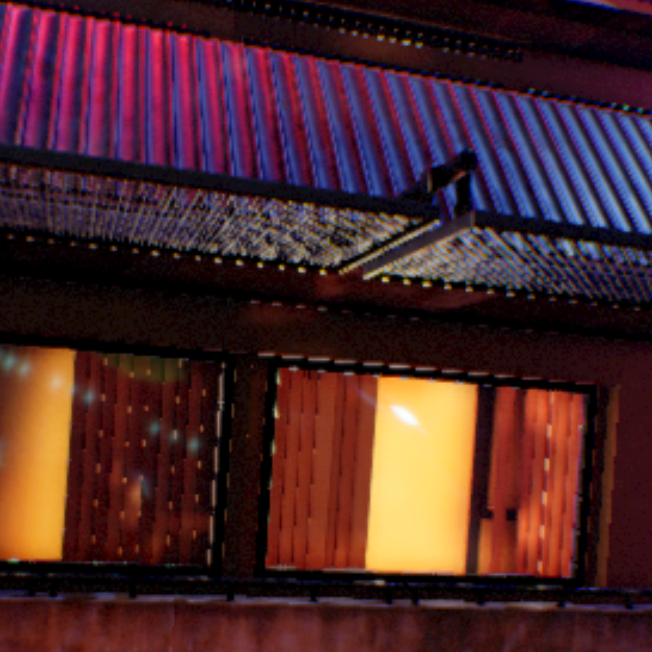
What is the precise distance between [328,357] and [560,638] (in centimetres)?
239

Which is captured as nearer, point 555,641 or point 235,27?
point 555,641

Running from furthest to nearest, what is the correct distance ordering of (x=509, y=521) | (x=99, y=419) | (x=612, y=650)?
1. (x=509, y=521)
2. (x=99, y=419)
3. (x=612, y=650)

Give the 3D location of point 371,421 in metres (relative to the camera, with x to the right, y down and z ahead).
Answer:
(0.33, 0.79, 6.06)

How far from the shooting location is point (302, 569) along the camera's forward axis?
18.0 ft

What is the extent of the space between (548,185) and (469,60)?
3448 millimetres

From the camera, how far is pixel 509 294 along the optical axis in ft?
15.2

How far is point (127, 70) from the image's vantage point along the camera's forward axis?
191 inches

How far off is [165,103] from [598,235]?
2.62m

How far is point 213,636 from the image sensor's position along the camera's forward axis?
3808 millimetres

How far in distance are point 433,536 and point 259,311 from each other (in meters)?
2.51

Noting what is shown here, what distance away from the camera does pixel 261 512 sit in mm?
5442

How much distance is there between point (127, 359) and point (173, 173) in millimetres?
2857

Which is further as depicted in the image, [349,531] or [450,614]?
[349,531]

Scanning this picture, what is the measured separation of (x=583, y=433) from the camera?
6397 millimetres

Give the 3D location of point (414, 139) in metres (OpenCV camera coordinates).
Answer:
(0.53, -1.15, 5.29)

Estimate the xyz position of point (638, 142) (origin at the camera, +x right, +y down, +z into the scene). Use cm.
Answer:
(221, -126, 614)

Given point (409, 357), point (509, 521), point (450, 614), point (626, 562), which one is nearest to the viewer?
point (450, 614)

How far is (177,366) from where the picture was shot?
221 inches

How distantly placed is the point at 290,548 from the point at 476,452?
189 centimetres

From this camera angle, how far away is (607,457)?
636 cm

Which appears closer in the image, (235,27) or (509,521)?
(509,521)

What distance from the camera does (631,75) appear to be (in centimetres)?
899
